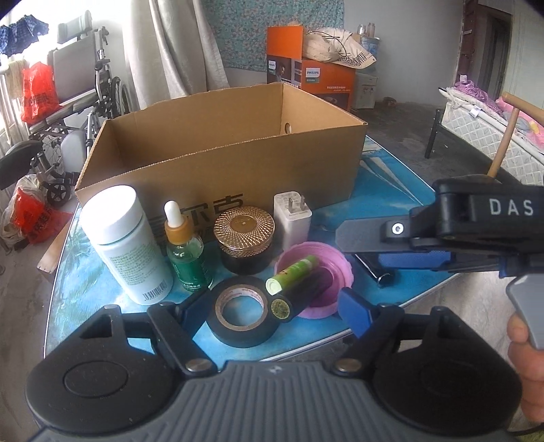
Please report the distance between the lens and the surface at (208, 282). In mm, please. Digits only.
228
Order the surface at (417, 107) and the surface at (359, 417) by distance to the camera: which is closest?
surface at (359, 417)
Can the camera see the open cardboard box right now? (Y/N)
Y
